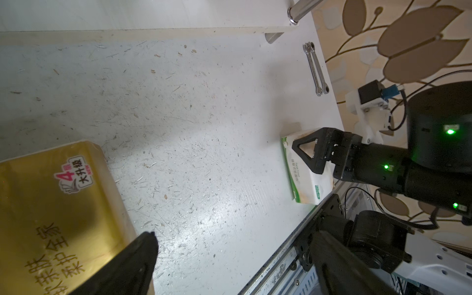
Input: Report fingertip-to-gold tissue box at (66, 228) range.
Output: 12.6 cm
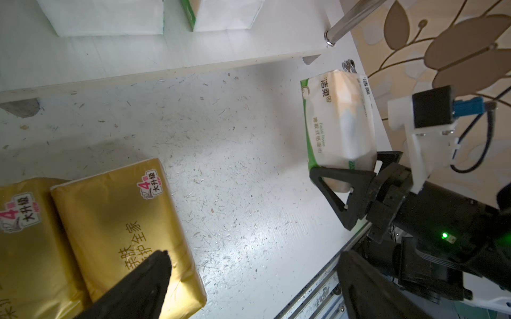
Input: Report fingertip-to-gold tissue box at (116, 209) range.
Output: 13.8 cm
